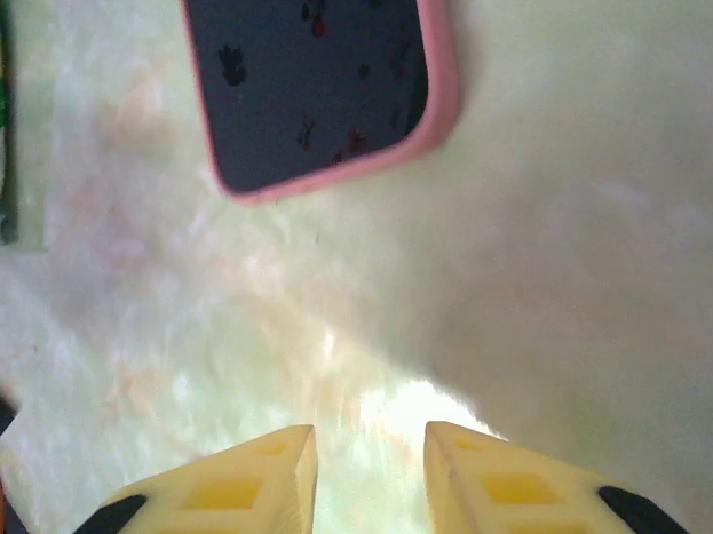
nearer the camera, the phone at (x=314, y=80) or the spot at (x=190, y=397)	The phone at (x=314, y=80)
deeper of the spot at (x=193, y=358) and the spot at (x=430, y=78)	The spot at (x=193, y=358)
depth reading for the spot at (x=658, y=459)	0.08 m
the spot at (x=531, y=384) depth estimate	0.09 m
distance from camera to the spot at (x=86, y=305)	0.22 m
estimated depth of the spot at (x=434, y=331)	0.10 m
